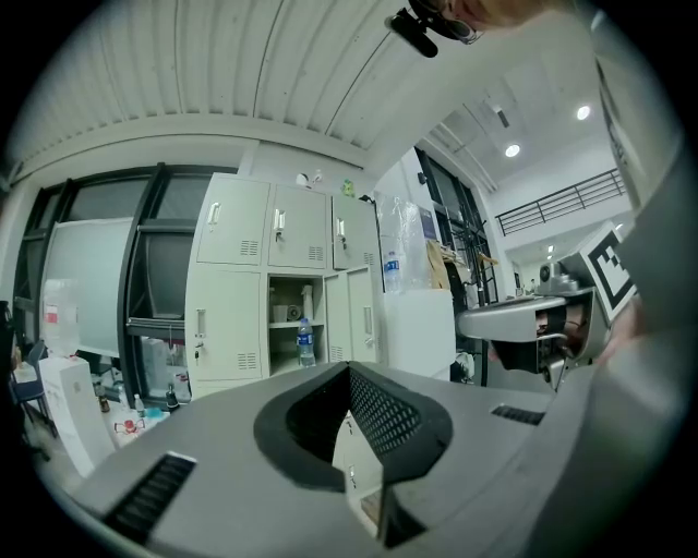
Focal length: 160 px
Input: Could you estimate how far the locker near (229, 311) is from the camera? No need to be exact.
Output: About 53cm.
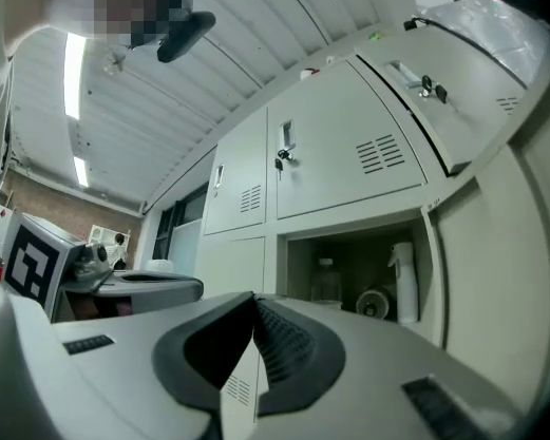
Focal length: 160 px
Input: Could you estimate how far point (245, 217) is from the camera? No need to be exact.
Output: About 38cm.
